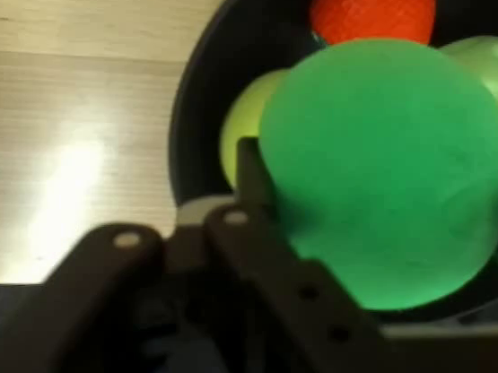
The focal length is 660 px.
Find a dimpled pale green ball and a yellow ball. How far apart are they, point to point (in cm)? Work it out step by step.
Dimpled pale green ball: pixel (497, 58), depth ≈ 23.9 cm
Yellow ball: pixel (242, 121), depth ≈ 23.9 cm
Difference in the image plane ≈ 9.5 cm
Depth difference = 23.9 - 23.9 = 0.0 cm
Distance = √(difference in the image plane² + depth difference²) = √(9.5² + 0.0²) = 9.5 cm
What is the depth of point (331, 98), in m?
0.148
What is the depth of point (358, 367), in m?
0.078
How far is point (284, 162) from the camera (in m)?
0.148
